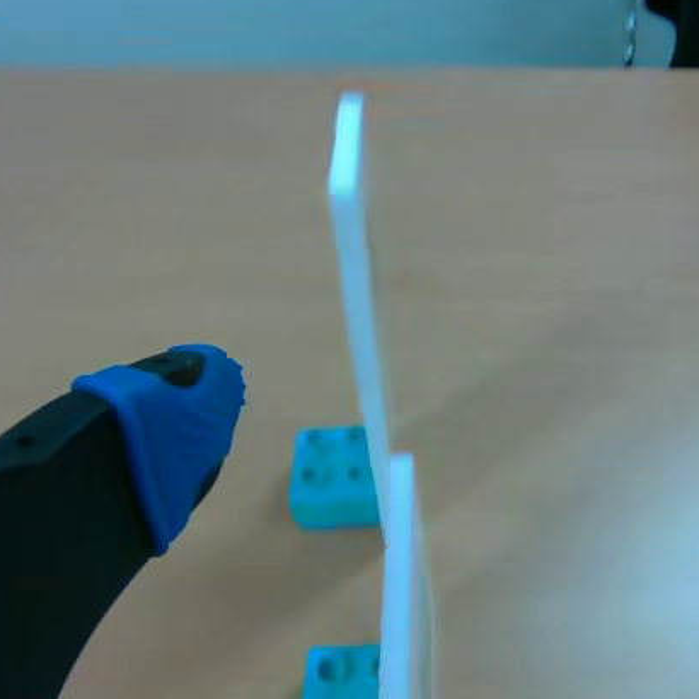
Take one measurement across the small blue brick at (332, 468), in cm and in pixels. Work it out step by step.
Actual size ≈ 3.7 cm
Opposite edges: (331, 429), (335, 528)
Size in pixels = √((335 - 331)² + (528 - 429)²) = 99 px
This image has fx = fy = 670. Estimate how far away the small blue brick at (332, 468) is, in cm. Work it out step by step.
Distance from the camera = focal length × actual size / size in pixels = 670 × 3.7 / 99 = 25.0 cm
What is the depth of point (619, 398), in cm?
30.0
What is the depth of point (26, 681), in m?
0.072
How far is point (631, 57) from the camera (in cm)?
96.3
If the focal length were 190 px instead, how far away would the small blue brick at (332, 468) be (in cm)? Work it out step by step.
Distance from the camera = focal length × actual size / size in pixels = 190 × 3.7 / 99 = 7.1 cm
